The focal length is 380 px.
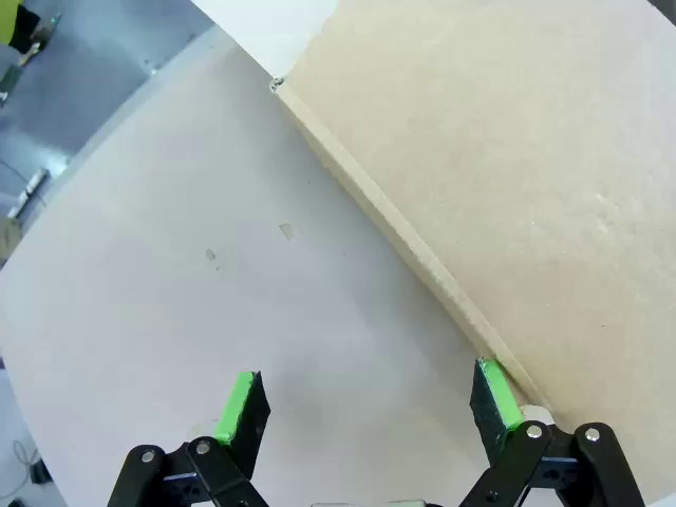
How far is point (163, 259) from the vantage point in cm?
27.1

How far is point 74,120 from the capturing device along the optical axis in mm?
1418

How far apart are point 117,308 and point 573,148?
320mm

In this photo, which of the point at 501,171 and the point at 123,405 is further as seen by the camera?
the point at 123,405

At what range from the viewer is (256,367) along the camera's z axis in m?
0.25

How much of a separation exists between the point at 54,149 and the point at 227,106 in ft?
6.13

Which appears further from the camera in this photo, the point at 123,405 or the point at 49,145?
the point at 49,145

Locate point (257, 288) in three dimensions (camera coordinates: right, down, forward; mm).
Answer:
(-61, 11, 256)

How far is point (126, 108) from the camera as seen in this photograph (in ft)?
4.74

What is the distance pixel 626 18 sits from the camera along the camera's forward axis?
77mm

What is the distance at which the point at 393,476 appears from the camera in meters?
0.23

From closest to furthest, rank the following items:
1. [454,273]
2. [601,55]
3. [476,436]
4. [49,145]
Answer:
[601,55]
[454,273]
[476,436]
[49,145]

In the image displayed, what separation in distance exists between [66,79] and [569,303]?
6.652 feet

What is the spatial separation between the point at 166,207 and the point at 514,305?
0.26 meters

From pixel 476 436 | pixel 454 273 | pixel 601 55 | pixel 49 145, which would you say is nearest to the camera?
pixel 601 55

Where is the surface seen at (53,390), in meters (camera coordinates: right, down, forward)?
(-0.286, 0.115, 0.284)

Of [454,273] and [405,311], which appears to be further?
[405,311]

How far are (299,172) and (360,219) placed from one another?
0.06 metres

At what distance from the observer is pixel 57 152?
147.5 cm

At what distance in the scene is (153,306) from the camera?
0.27 meters

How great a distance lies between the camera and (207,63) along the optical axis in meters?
0.28

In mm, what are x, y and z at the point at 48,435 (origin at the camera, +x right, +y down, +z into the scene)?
(-308, 168, 283)

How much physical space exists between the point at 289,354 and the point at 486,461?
15.0 centimetres
